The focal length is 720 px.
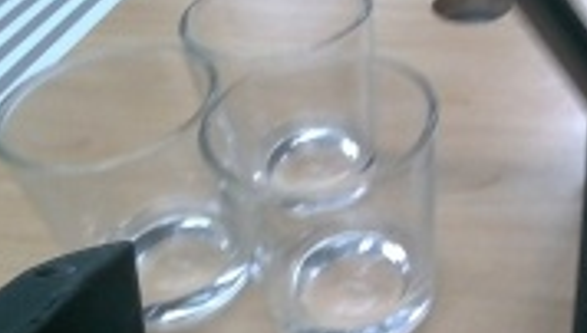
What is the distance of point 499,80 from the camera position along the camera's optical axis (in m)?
0.371

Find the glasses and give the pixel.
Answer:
(338, 212)

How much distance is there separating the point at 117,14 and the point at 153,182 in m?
0.293

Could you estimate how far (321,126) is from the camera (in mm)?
277

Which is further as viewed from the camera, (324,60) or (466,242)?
(466,242)

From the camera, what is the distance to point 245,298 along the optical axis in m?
0.285

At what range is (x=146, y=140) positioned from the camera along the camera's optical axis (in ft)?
0.986

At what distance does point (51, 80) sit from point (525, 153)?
197 millimetres

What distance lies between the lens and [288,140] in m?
0.274

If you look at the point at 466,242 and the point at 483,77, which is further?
the point at 483,77

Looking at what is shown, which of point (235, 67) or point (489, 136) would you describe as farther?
point (489, 136)

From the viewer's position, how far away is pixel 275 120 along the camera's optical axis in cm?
26.7

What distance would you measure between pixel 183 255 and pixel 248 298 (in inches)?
1.55

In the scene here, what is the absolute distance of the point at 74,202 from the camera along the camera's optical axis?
234 millimetres

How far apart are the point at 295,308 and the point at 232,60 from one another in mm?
87

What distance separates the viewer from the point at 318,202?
202mm

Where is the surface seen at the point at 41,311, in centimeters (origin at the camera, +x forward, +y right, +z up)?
(7.4, -2.4, -1.4)

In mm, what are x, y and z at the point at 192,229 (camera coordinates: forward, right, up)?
(253, -33, -22)
